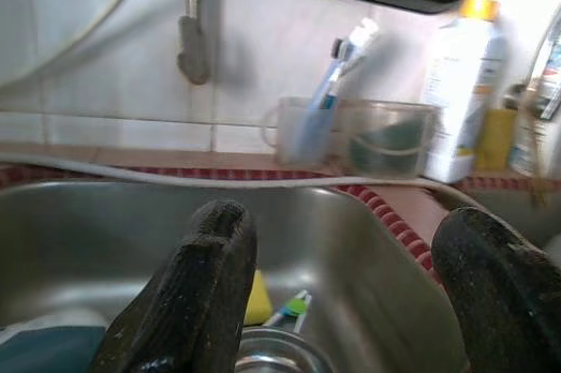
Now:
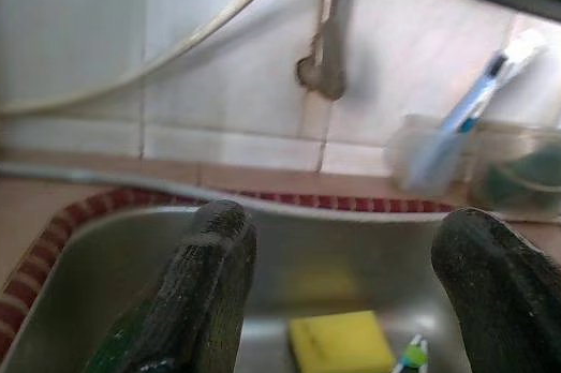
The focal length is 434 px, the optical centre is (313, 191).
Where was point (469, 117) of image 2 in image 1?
[327, 94]
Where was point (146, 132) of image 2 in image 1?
[50, 121]
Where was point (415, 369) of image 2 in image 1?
[294, 317]
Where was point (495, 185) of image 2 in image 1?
[355, 154]
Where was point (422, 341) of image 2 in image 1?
[307, 296]
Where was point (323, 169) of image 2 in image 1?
[216, 149]
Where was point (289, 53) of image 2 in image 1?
[171, 47]
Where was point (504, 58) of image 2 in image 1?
[341, 41]
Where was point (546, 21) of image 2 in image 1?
[403, 11]
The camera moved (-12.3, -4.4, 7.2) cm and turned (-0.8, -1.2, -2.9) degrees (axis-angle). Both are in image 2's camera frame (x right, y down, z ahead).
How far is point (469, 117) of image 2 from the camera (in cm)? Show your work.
Same point in image 1: (327, 94)
Lens distortion: small
Without the rotation = (327, 94) rotated by (0.8, 1.2, 2.9) degrees = (341, 89)
Shift in x = 341 - 469 = -128 px
Pixels from centre = 341 - 313 = 28 px
Depth = (focal length × move right - pixels from centre × move ahead) / shift = (434 × (-12.3) - 28 × 7.2) / (-128) = (-5338.2 - 201.6) / (-128) = -5539.8 / (-128) = 43.3 cm
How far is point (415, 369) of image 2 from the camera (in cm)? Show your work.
Same point in image 1: (294, 317)
Lens distortion: small
Without the rotation = (294, 317) rotated by (0.8, 1.2, 2.9) degrees = (297, 309)
Shift in x = 297 - 415 = -118 px
Pixels from centre = 297 - 313 = -16 px
Depth = (focal length × move right - pixels from centre × move ahead) / shift = (434 × (-12.3) - (-16) × 7.2) / (-118) = (-5338.2 - (-115.2)) / (-118) = -5223 / (-118) = 44.3 cm
